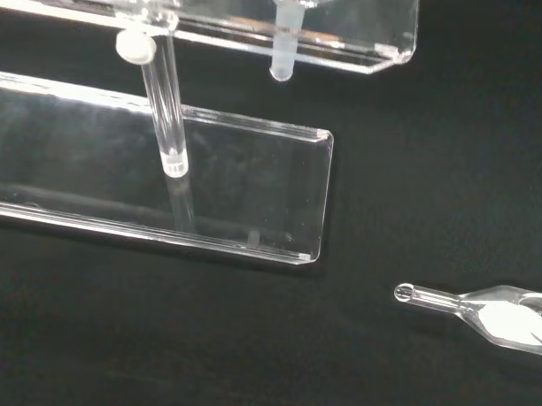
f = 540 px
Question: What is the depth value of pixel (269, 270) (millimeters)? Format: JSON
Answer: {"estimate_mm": 330}

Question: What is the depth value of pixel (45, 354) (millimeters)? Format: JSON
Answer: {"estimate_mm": 300}

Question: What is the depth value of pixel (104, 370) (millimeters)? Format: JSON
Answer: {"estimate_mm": 299}

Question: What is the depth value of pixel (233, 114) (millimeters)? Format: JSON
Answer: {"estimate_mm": 372}

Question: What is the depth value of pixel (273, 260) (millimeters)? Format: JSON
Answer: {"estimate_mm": 332}

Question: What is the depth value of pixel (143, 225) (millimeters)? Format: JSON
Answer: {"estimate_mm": 333}

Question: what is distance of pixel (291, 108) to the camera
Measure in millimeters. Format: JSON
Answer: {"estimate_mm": 379}

